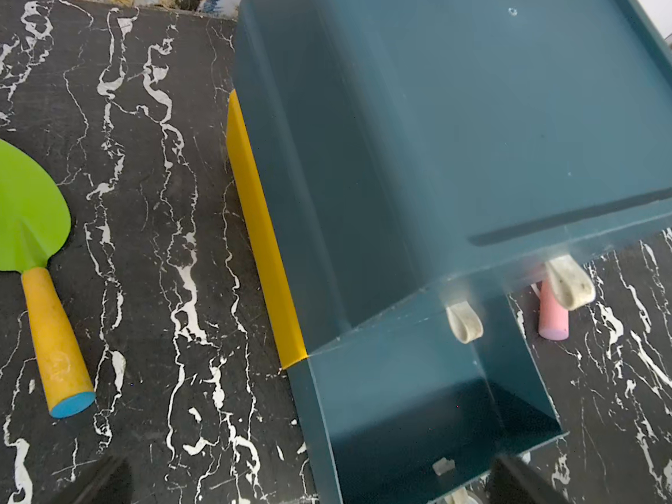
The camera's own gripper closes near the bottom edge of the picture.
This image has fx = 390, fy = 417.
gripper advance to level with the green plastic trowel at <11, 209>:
21.3 cm
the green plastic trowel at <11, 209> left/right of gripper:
left
